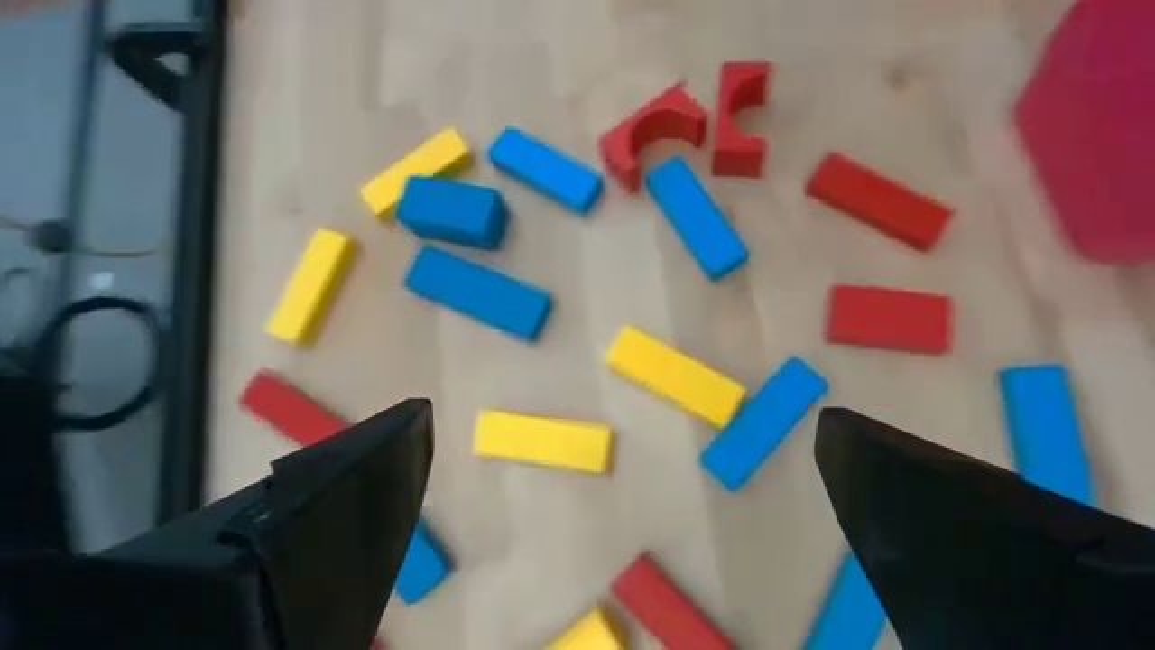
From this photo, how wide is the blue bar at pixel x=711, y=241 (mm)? 27mm
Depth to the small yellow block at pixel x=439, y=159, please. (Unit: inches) 14.9in
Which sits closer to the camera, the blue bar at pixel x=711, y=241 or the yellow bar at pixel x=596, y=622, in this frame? The yellow bar
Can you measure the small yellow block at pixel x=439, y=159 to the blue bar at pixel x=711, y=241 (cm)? 18.3cm
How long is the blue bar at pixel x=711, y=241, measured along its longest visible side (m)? 0.079m
